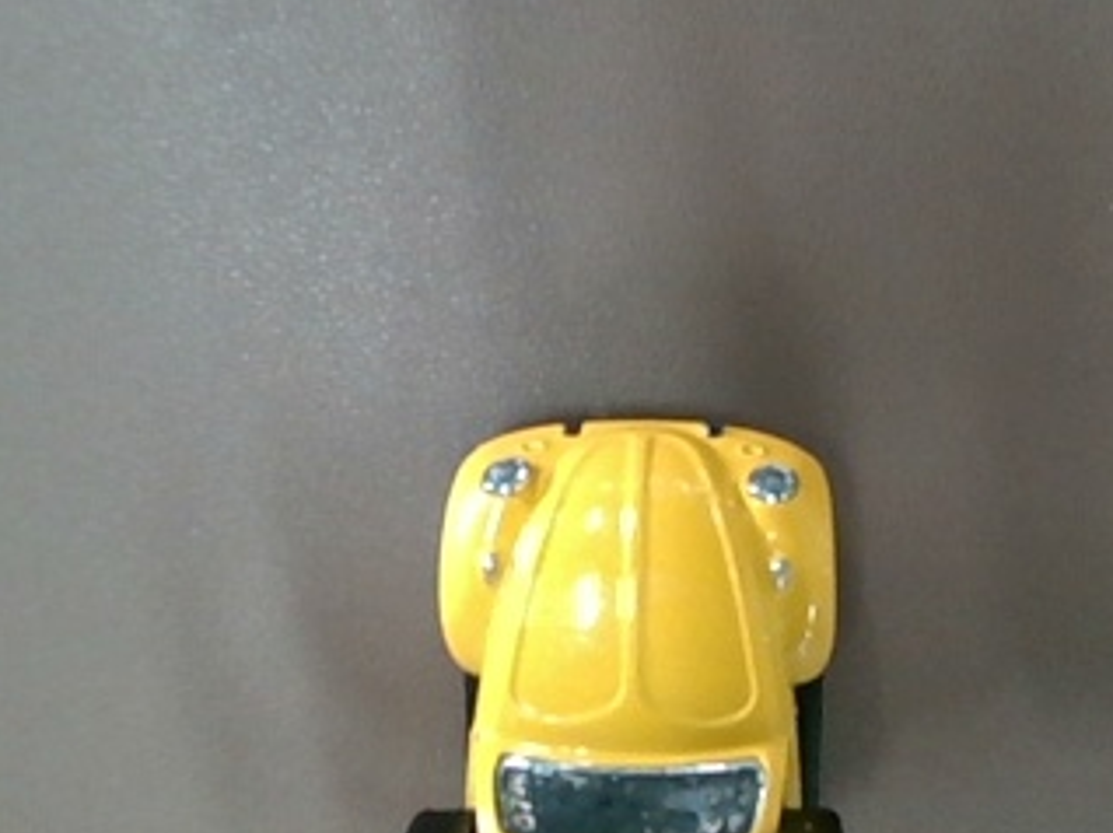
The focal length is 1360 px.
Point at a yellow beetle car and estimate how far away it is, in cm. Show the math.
Position in the image: (638, 568)
Opposite edges: (470, 808), (782, 808)
Size in pixels = 782 - 470 = 312 px
True size ≈ 3.3 cm
Distance from the camera = focal length * true size / size in pixels = 1360 * 3.3 / 312 = 14.4 cm
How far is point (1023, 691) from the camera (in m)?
0.184
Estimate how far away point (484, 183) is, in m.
0.172
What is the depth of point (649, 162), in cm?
17.2
